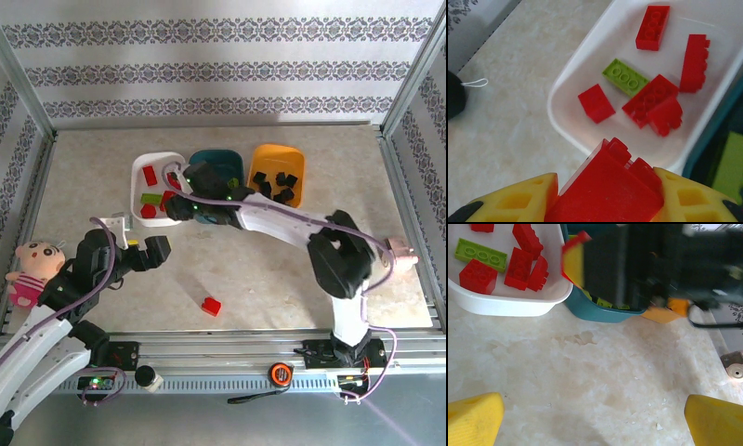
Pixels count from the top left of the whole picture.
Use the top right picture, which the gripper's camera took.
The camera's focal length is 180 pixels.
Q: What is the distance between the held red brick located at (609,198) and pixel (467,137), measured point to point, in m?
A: That's roughly 0.356m.
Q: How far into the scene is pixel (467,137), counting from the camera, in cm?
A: Roughly 33.0cm.
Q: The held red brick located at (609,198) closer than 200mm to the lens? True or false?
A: True.
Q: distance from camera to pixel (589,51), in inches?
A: Maybe 9.4in.
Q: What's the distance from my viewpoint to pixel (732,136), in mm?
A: That's 169mm.
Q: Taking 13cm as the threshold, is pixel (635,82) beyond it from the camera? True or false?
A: True.
